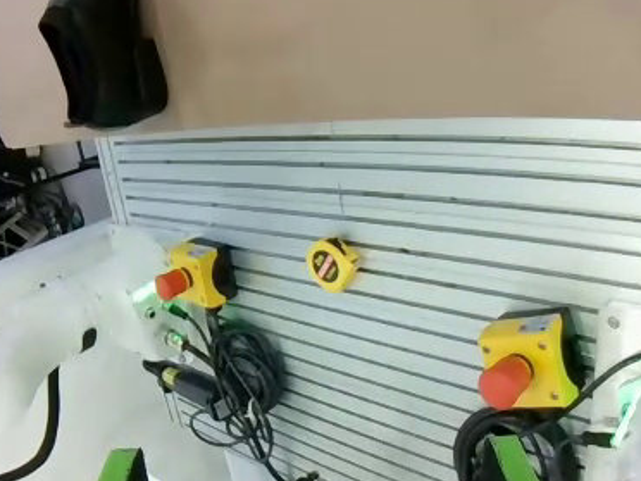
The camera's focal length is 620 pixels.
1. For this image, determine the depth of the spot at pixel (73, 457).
181.9 centimetres
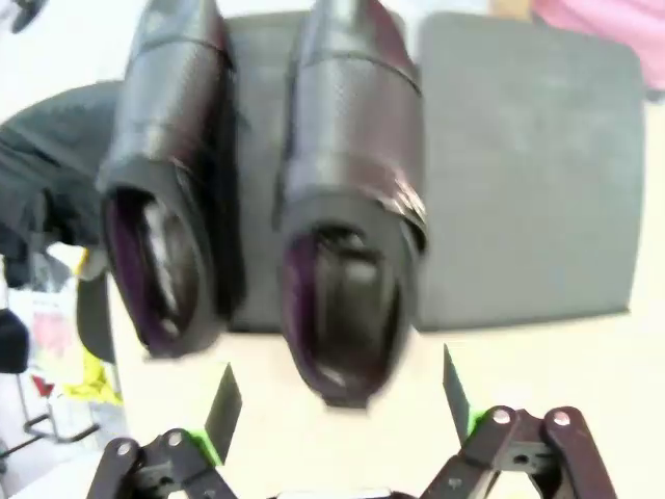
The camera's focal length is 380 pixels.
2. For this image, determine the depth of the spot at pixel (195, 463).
8.8 centimetres
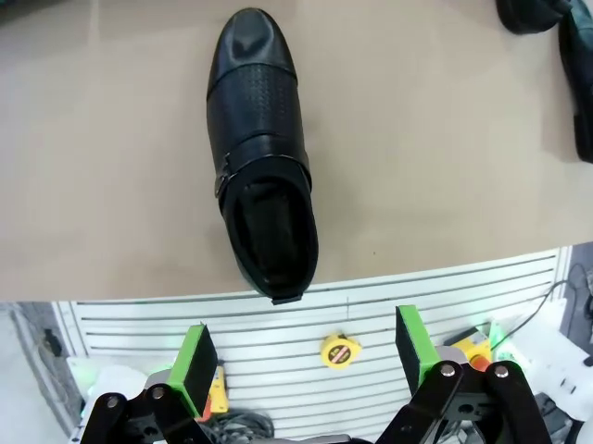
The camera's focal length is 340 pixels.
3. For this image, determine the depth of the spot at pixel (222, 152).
27.0 centimetres
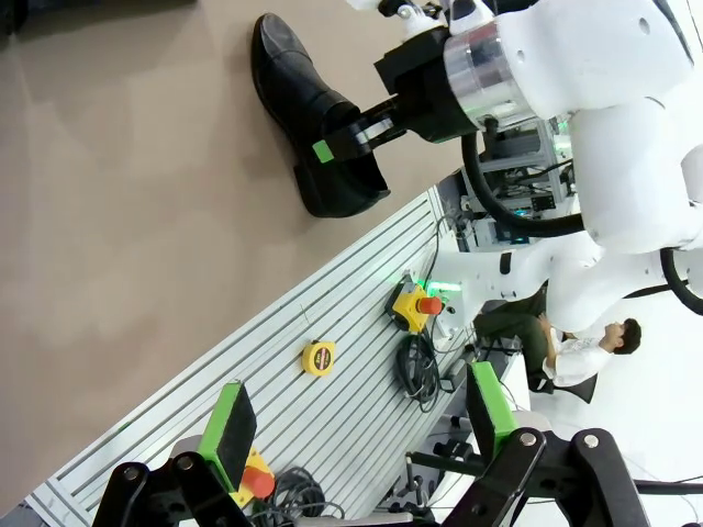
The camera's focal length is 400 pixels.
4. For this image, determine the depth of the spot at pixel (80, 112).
28.4 centimetres
